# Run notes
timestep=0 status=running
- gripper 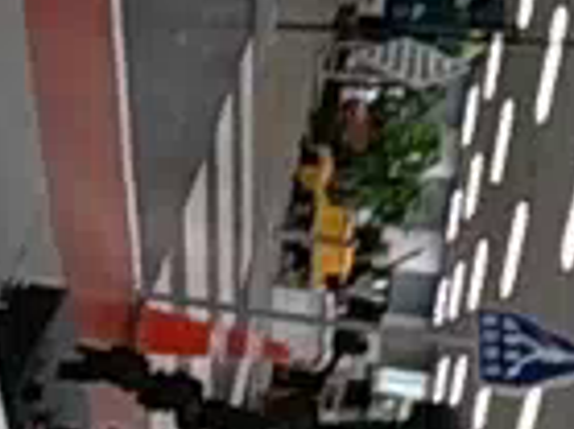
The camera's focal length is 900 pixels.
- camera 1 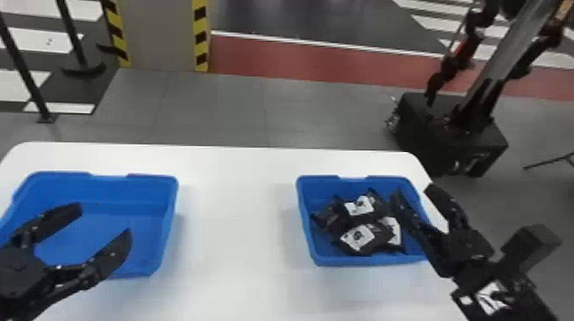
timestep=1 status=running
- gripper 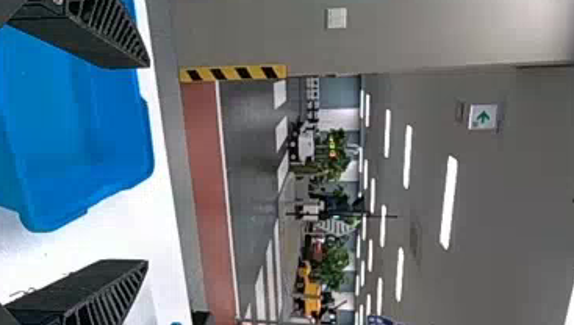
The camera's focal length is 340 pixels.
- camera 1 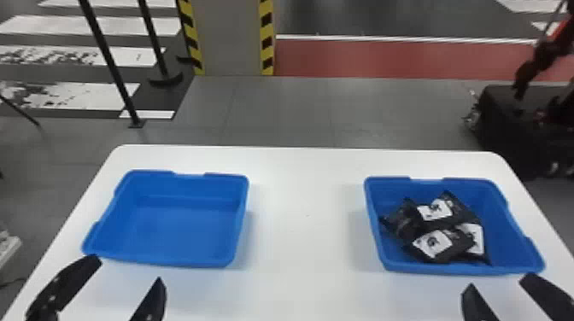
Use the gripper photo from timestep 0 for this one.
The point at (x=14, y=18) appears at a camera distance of 2.57 m.
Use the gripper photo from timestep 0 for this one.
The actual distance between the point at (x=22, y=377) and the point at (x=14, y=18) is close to 1.14 m.
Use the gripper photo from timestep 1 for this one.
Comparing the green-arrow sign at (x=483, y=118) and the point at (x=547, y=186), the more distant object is the green-arrow sign at (x=483, y=118).
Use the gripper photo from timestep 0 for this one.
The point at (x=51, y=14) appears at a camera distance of 2.90 m.
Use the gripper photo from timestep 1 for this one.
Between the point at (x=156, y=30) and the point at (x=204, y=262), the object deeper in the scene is the point at (x=204, y=262).
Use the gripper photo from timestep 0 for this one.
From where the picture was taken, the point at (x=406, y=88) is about 12.25 m away.
